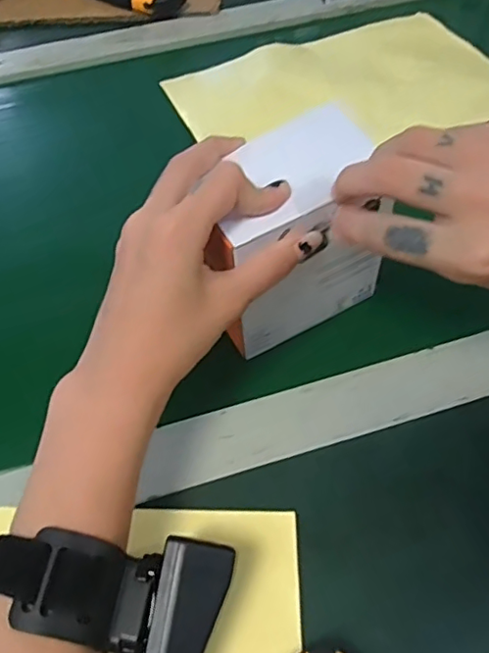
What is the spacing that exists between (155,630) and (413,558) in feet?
0.442

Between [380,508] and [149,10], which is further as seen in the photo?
[149,10]

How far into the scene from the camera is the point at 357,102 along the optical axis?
0.499 metres

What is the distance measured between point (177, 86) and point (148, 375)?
365 mm

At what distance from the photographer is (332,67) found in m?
0.531

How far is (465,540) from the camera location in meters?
0.297

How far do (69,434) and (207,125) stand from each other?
0.330 metres

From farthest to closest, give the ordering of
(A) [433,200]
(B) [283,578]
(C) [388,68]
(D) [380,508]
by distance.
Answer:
(C) [388,68]
(D) [380,508]
(B) [283,578]
(A) [433,200]

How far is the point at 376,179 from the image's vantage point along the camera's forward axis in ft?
0.793

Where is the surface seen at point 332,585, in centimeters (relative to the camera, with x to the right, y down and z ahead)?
(4.2, 12.3, 28.2)

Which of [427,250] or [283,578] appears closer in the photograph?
[427,250]

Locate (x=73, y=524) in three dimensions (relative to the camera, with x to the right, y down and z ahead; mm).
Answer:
(-66, 76, 223)

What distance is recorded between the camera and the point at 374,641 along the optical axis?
0.881 ft

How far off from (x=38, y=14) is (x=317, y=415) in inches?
20.72

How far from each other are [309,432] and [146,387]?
11.2 centimetres

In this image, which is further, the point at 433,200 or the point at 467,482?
the point at 467,482

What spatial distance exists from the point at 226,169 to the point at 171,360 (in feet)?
0.299

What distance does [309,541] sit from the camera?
0.959 feet

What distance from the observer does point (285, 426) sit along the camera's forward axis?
1.072ft

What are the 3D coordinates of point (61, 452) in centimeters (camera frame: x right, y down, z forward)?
(-7.7, 5.3, 24.0)

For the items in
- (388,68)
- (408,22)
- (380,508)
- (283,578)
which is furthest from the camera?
(408,22)

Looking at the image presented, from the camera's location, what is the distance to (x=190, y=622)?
23.4 centimetres

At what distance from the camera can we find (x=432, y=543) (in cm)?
29.8
